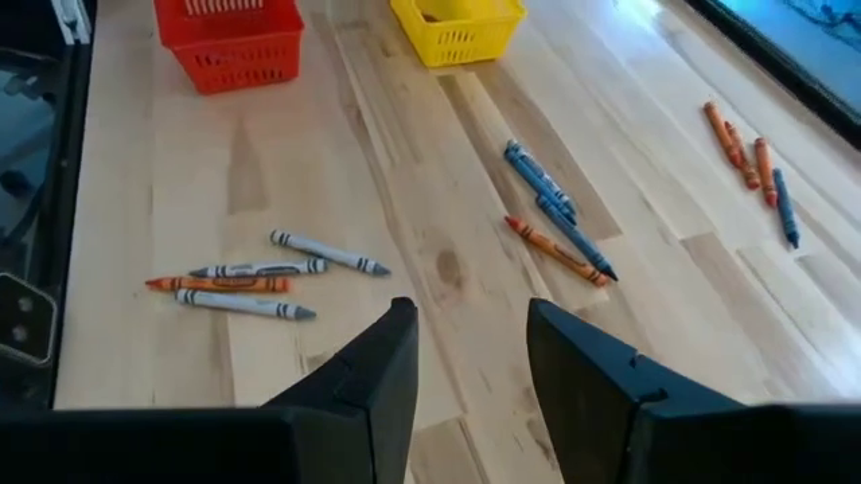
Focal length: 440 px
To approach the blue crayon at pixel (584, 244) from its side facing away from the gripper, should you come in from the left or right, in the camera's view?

right

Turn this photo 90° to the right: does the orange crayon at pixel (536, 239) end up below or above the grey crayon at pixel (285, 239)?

below

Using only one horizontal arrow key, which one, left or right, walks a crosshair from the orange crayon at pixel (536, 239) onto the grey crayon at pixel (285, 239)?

left

